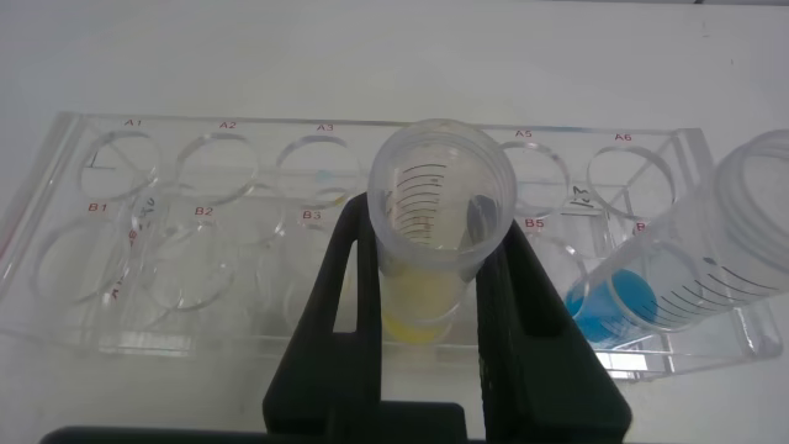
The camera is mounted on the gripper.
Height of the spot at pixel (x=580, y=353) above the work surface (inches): 4.4
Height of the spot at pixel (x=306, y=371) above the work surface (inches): 4.4
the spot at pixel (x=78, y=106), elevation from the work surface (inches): 0.0
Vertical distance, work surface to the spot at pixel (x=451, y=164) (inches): 4.0
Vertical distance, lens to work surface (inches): 7.5
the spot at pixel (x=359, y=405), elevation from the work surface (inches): 4.6
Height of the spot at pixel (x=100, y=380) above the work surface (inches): 0.0
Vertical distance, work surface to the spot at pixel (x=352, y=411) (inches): 4.6
